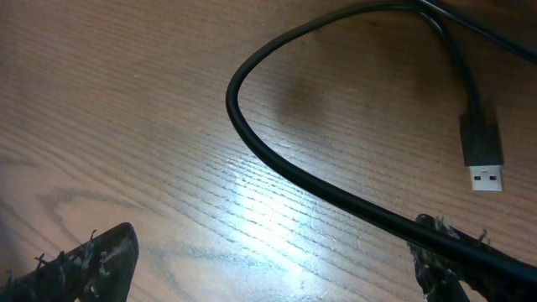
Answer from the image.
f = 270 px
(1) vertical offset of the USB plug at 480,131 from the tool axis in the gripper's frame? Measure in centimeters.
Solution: Up by 2 cm
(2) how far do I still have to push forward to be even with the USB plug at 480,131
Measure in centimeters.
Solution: 6 cm
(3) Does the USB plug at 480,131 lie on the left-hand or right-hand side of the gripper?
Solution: Right
